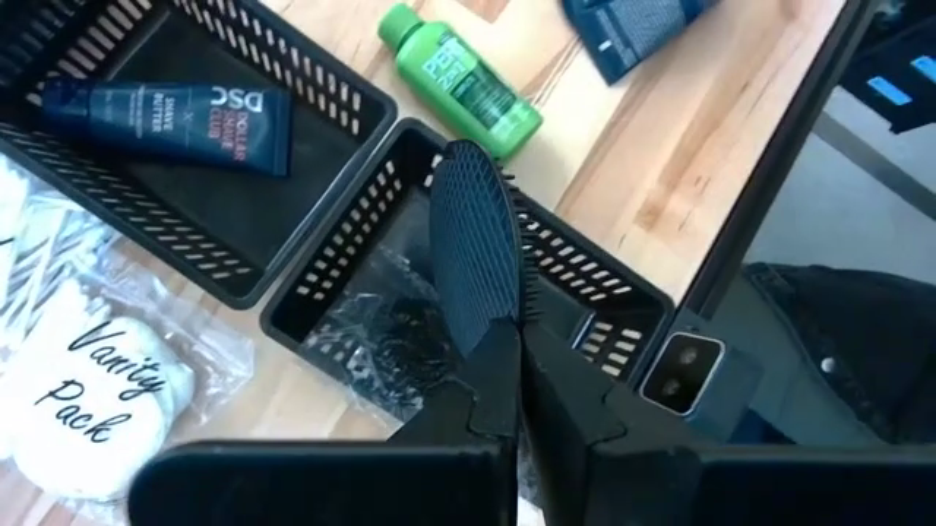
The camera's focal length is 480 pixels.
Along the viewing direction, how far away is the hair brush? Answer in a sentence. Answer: The hair brush has a depth from the camera of 12.9 cm.
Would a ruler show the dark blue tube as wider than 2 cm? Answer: yes
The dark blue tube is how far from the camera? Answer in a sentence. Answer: Along the camera's viewing axis, the dark blue tube is 22.4 cm out.
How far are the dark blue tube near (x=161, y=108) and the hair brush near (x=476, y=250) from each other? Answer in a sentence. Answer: The distance from the dark blue tube to the hair brush is 19.0 cm.
